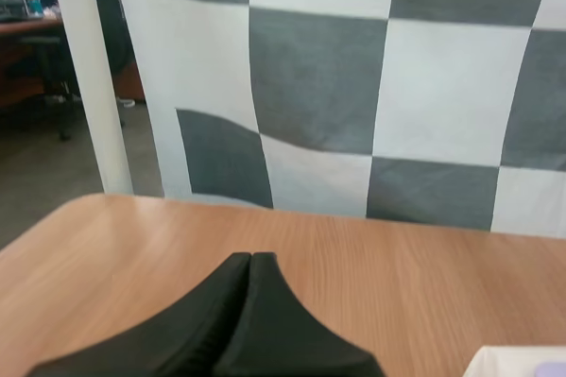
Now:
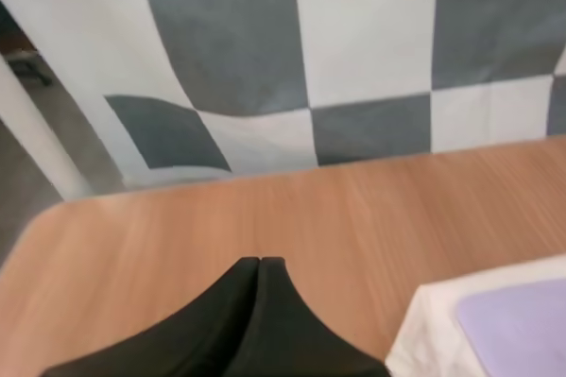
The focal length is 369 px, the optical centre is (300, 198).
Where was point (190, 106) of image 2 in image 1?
[255, 129]
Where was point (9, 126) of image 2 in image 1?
[83, 113]
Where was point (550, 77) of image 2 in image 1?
out of view
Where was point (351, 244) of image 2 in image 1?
[395, 297]
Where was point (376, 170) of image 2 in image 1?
[429, 235]
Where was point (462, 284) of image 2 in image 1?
[540, 354]
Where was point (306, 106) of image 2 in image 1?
[370, 153]
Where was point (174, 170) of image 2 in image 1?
[218, 191]
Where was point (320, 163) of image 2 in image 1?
[368, 216]
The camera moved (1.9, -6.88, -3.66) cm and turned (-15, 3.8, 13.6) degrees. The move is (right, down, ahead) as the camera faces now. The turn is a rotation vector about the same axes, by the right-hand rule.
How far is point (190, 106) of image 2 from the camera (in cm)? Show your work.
Match in image 1: (255, 129)
Lens distortion: small
Corrected for the turn = (255, 129) rotated by (15, -3.8, -13.6) degrees = (196, 38)
Disparity in y = 38 - 106 = -68 px
Pixels from centre = 38 - 198 = -160 px
Depth = (focal length * move down - pixels from centre * move ahead) / disparity = (369 * (-6.88) - (-160) * (-3.66)) / (-68) = (-2538.72 - 585.6) / (-68) = -3124.32 / (-68) = 45.9 cm
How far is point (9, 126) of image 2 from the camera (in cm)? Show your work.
Match in image 1: (83, 113)
Lens distortion: small
Corrected for the turn = (83, 113) rotated by (15, -3.8, -13.6) degrees = (0, 63)
Disparity in y = 63 - 126 = -63 px
Pixels from centre = 63 - 198 = -135 px
Depth = (focal length * move down - pixels from centre * move ahead) / disparity = (369 * (-6.88) - (-135) * (-3.66)) / (-63) = (-2538.72 - 494.1) / (-63) = -3032.82 / (-63) = 48.1 cm
